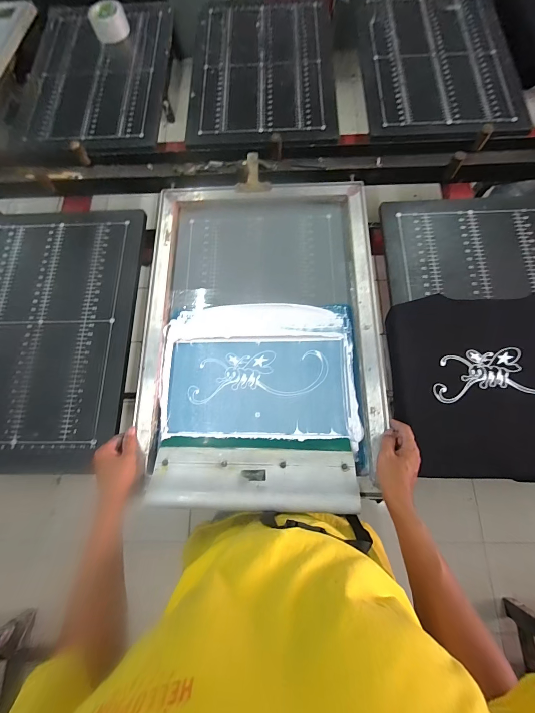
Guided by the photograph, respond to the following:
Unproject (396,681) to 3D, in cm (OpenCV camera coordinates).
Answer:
(8.5, 21.3, 19.6)

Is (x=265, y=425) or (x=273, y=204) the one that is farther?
(x=273, y=204)

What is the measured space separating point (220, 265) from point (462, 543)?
1.390m

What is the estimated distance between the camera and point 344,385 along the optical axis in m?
0.581

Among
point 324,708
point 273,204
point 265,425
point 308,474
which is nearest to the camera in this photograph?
point 324,708

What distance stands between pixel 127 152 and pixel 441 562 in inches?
40.79

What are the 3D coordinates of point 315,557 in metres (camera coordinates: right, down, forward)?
(0.054, 0.229, 0.342)

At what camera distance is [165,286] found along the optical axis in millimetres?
643

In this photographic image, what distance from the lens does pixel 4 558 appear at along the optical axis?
127.9 centimetres

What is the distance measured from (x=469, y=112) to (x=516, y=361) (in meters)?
0.630

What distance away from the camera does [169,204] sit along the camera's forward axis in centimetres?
69.5

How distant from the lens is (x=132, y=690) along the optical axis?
204 millimetres

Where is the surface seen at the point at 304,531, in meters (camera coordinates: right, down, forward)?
(0.048, 0.226, 0.388)

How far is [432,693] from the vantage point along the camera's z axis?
194 mm

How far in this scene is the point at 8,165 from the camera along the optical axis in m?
0.749

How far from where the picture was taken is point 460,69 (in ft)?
2.583

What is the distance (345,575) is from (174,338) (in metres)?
0.493

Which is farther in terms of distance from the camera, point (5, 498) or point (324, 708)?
point (5, 498)

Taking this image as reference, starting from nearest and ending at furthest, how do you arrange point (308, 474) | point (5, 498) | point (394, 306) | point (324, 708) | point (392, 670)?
point (324, 708), point (392, 670), point (308, 474), point (394, 306), point (5, 498)

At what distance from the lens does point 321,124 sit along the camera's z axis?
0.762 metres

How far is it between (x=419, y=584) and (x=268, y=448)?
0.283 meters

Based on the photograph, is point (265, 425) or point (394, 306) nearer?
point (265, 425)

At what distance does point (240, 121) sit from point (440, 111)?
49.9cm
